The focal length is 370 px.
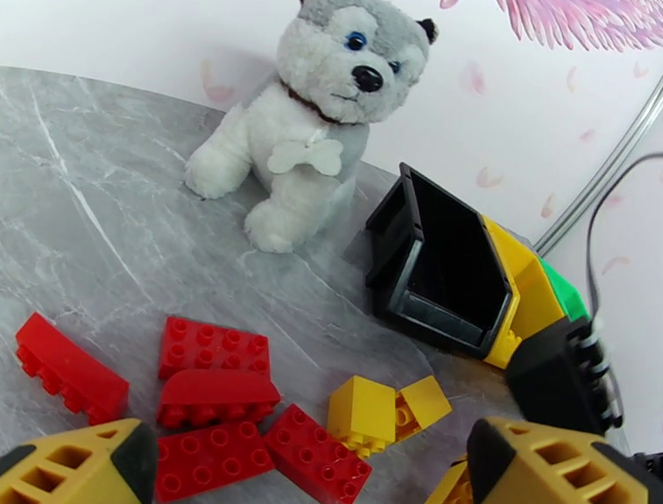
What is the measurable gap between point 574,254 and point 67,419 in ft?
3.045

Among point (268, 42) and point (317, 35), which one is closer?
point (317, 35)

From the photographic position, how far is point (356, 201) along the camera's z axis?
444 mm

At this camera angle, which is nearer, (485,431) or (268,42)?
(485,431)

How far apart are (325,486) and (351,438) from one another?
0.033m

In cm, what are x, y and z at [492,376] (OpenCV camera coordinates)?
(17.1, 12.9, 34.3)

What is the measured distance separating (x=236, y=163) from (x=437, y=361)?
25.0 cm

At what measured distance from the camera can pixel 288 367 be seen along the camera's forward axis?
235mm

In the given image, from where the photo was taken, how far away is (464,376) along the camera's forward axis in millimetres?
320

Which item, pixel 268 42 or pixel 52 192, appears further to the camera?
pixel 268 42

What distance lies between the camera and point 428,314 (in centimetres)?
28.9

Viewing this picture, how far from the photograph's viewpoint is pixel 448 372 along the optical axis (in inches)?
12.30

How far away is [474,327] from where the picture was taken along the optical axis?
0.302 m

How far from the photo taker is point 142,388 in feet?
0.565

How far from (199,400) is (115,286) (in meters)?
0.102

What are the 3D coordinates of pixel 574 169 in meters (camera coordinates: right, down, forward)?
(0.535, -0.183, 0.649)

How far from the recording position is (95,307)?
0.614ft

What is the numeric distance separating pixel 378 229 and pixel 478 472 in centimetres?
32.1

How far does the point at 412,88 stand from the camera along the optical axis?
1.564 ft

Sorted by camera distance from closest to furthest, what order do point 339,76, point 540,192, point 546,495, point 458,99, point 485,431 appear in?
1. point 546,495
2. point 485,431
3. point 339,76
4. point 458,99
5. point 540,192

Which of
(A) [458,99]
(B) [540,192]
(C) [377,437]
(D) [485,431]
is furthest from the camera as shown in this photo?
(B) [540,192]

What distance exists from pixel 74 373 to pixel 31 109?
1.043 ft

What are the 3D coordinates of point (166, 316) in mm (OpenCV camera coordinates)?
(-94, 37, 194)
